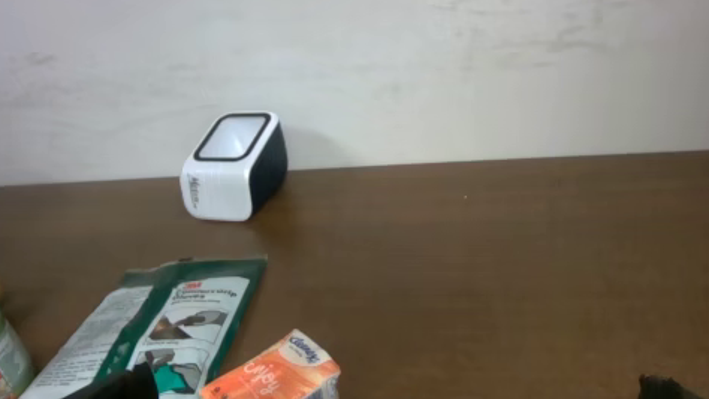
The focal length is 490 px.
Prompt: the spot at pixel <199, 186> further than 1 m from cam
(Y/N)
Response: N

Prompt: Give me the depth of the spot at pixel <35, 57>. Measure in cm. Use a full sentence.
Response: The estimated depth of the spot at pixel <35, 57> from the camera is 65.8 cm.

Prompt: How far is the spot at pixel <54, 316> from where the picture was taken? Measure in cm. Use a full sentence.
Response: The spot at pixel <54, 316> has a depth from the camera of 43.6 cm.

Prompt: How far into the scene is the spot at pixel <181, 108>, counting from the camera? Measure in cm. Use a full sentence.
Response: The spot at pixel <181, 108> sits 65.4 cm from the camera.

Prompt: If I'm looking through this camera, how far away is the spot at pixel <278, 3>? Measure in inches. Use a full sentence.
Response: From the viewpoint of this photo, the spot at pixel <278, 3> is 22.5 in away.

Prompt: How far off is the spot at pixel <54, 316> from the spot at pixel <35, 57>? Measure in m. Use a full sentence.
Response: The actual distance between the spot at pixel <35, 57> and the spot at pixel <54, 316> is close to 0.391 m.

